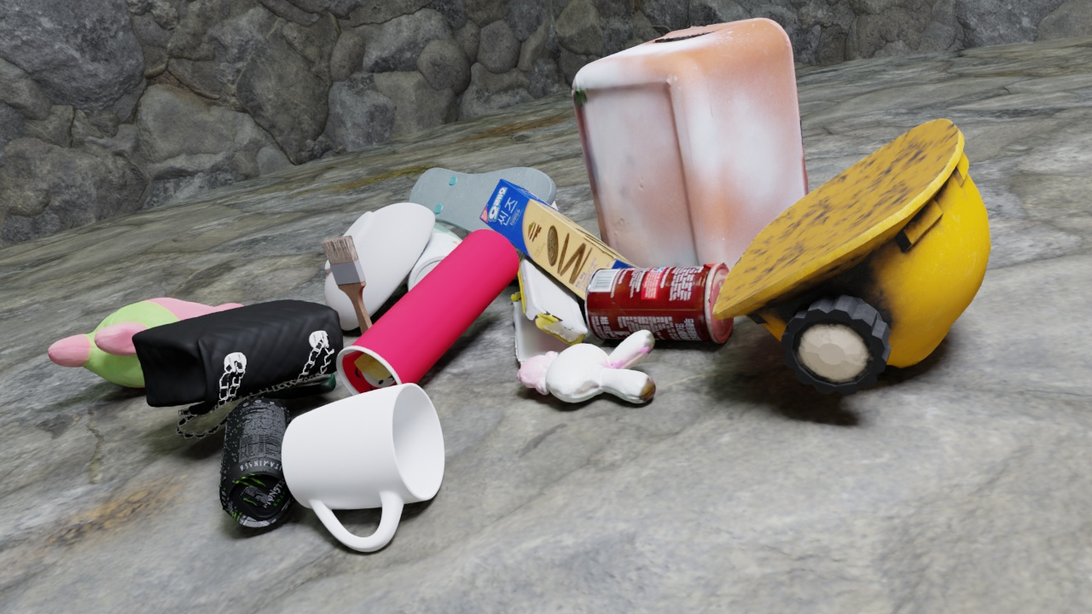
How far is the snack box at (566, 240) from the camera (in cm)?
85.0
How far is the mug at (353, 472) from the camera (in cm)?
53.9
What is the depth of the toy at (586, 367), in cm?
65.4
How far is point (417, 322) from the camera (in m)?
0.727
